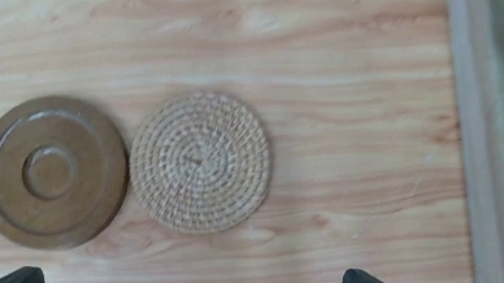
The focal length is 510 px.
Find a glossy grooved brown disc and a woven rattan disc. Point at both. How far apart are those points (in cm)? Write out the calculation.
Glossy grooved brown disc: at (52, 160), depth ≈ 35.7 cm
Woven rattan disc: at (199, 161), depth ≈ 34.9 cm
Offset in the image plane ≈ 10.4 cm
Depth offset = 35.7 - 34.9 = 0.8 cm
Straight-line distance = √(offset in the image plane² + depth offset²) = √(10.4² + 0.8²) = 10.4 cm
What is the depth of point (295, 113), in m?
0.347
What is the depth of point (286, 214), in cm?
34.0
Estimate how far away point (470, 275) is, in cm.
32.2
